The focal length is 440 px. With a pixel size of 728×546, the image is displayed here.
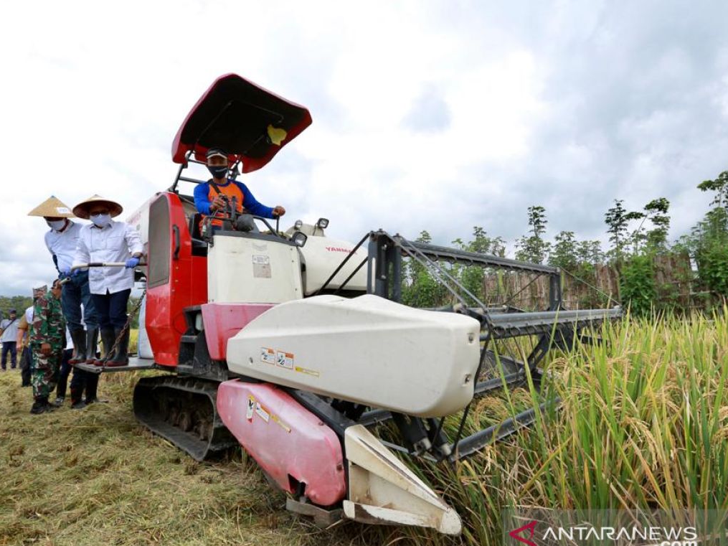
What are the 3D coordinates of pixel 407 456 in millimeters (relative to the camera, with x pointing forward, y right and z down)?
(2426, 240, 1024)

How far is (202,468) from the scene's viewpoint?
10.5ft

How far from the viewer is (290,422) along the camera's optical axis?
2117 mm

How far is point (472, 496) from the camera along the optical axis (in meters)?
2.00

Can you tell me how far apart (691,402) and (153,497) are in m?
2.98

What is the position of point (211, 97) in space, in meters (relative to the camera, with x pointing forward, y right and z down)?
(4.04, -1.39, -1.60)

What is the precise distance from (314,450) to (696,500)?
1.46 m

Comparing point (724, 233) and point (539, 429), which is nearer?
point (539, 429)

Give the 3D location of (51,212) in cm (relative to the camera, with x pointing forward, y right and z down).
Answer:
(537, -379, -74)

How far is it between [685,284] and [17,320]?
1470 centimetres

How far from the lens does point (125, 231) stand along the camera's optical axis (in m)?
4.84

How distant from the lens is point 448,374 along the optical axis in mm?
1552

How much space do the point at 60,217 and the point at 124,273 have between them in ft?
5.07

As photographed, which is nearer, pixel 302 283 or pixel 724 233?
pixel 302 283

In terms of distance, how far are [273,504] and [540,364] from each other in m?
2.44

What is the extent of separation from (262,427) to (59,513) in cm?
144

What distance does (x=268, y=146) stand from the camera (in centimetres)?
495

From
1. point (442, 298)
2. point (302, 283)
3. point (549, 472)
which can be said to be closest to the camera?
point (549, 472)

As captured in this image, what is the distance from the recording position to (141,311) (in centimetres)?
474

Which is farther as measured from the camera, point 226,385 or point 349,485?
point 226,385

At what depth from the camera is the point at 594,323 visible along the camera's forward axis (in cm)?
359

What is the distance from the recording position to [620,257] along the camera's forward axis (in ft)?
25.0

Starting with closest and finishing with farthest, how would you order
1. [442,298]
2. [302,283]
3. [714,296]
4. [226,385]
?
[226,385] < [302,283] < [714,296] < [442,298]
